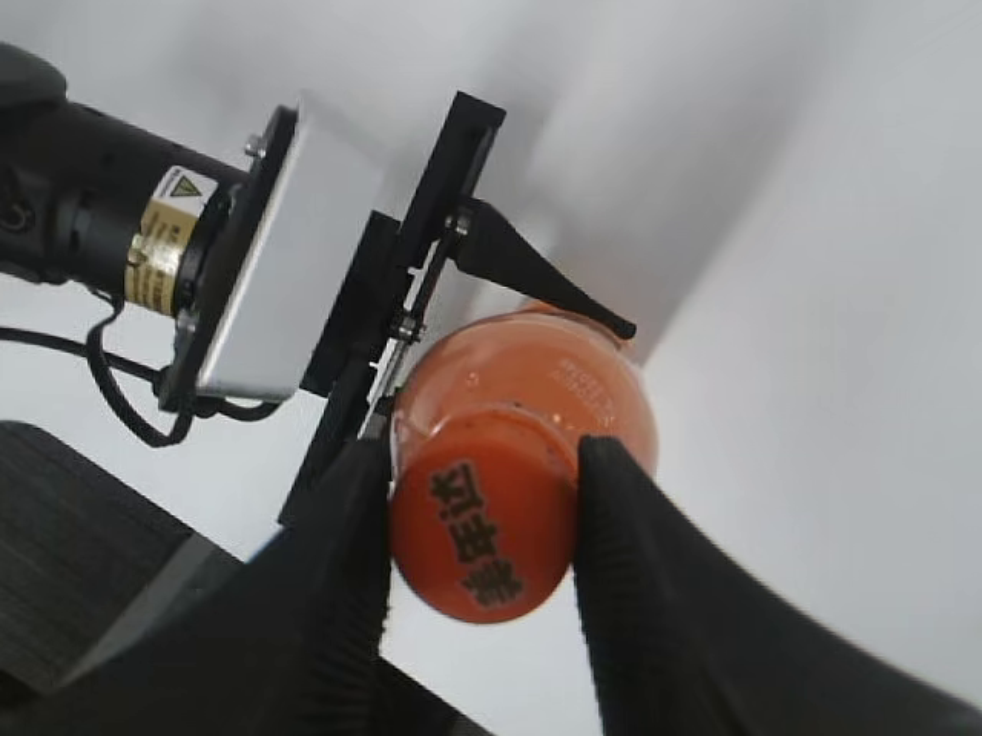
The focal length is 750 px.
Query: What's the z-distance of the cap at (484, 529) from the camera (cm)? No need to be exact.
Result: 11cm
